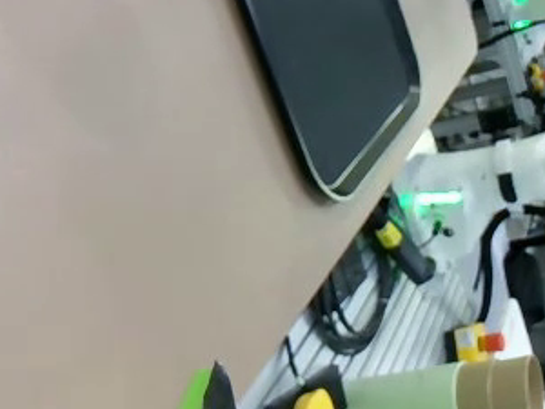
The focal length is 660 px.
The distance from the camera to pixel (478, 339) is 114.8cm.
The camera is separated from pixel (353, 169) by 62.6cm.
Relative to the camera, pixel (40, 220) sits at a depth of 33.4cm.
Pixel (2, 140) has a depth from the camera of 32.0cm.
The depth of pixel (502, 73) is 255.4cm.
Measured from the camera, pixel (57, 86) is 35.3cm away.
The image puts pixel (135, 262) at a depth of 38.7cm.
